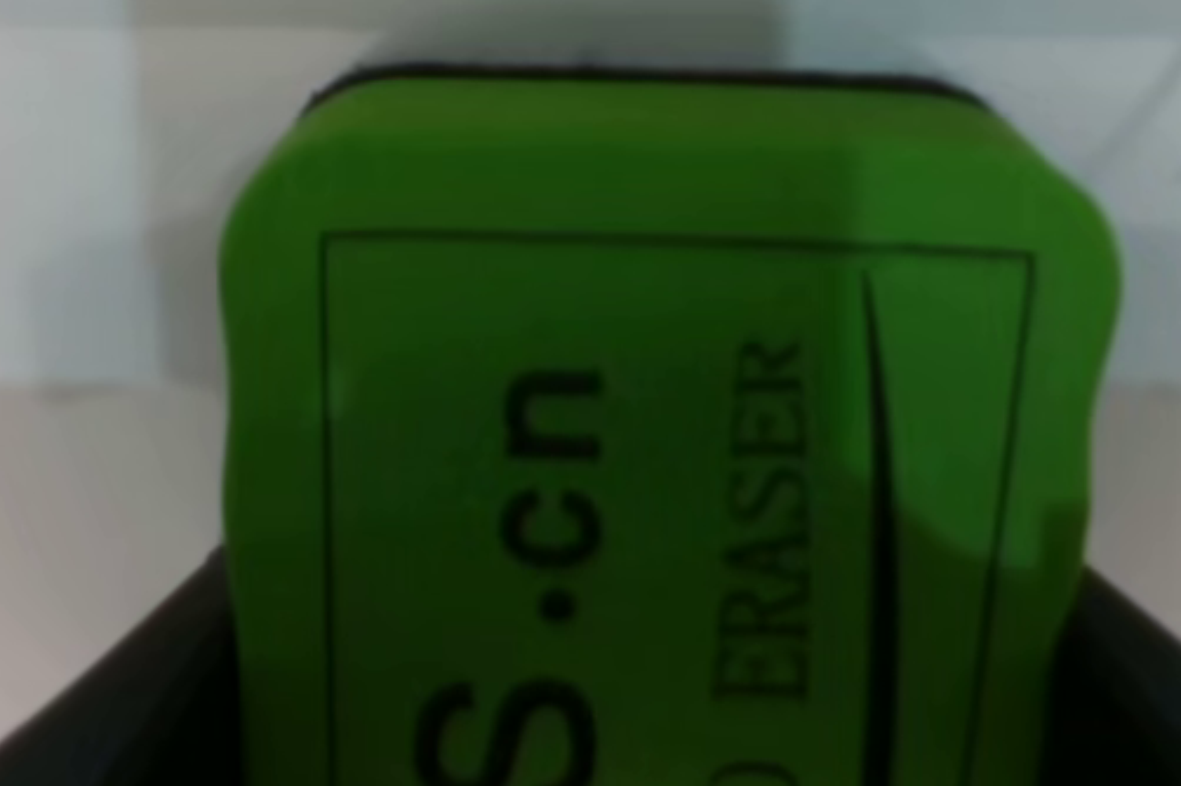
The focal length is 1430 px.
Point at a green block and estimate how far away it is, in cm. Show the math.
Location: (657, 455)
Edges: (231, 433), (1088, 433)
Size in the image = 1088 - 231 = 857 px
True size ≈ 5.2 cm
Distance = focal length · true size / size in the image = 1430 · 5.2 / 857 = 8.7 cm
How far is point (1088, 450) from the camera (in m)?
0.088
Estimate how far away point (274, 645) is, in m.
0.090
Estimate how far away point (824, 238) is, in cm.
8.4
